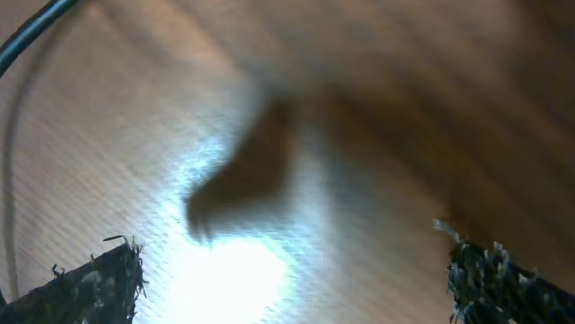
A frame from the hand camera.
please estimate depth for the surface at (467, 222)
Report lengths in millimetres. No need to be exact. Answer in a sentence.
In camera coordinates, the surface at (467, 222) has a depth of 94 mm.
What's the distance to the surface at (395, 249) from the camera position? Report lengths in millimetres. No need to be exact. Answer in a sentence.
The surface at (395, 249) is at a depth of 101 mm.
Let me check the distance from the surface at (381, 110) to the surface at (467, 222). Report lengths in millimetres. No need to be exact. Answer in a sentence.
The estimated distance from the surface at (467, 222) to the surface at (381, 110) is 42 mm.
